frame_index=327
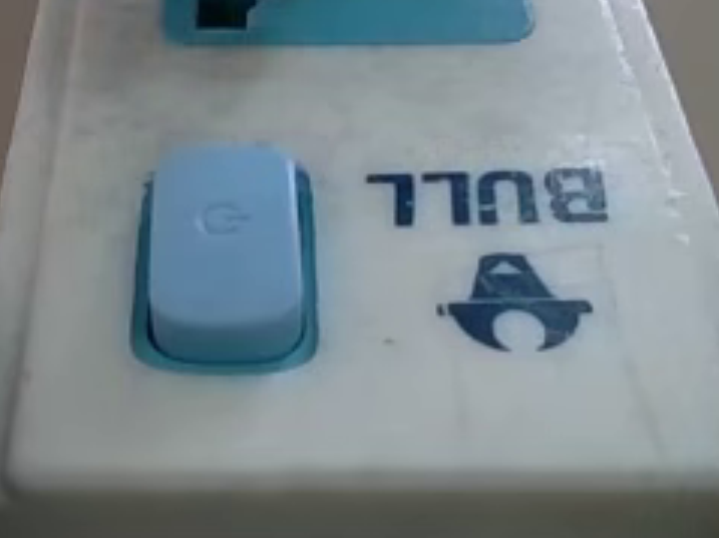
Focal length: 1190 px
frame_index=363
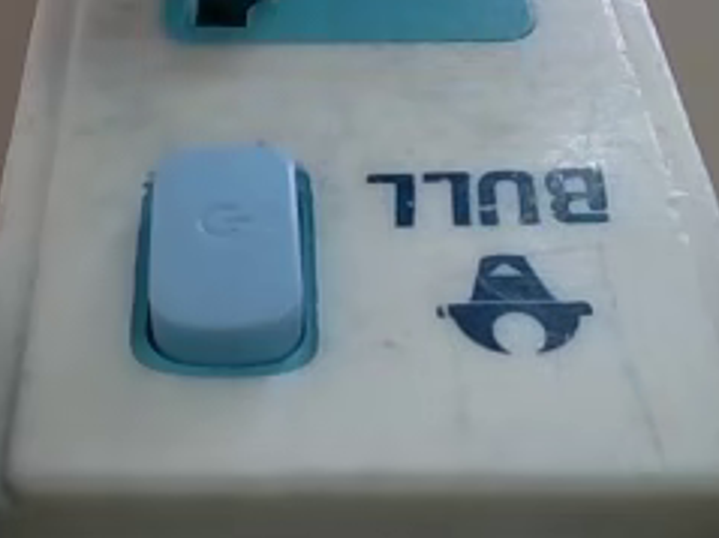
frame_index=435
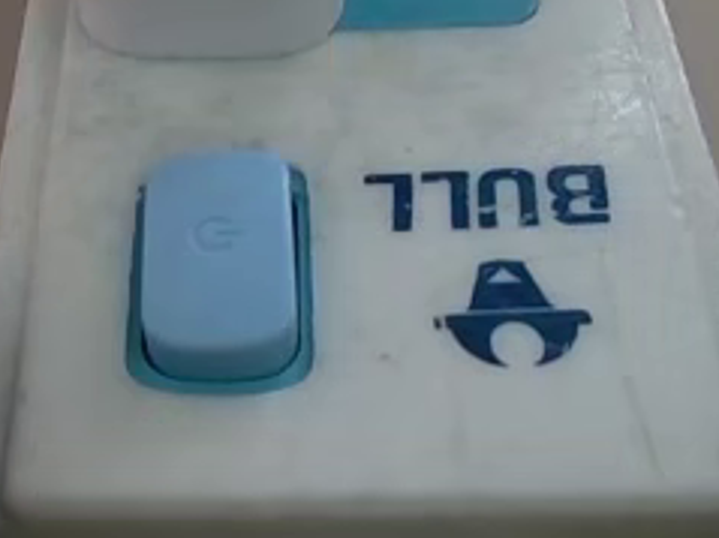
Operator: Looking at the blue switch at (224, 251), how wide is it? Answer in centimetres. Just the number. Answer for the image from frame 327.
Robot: 1.1
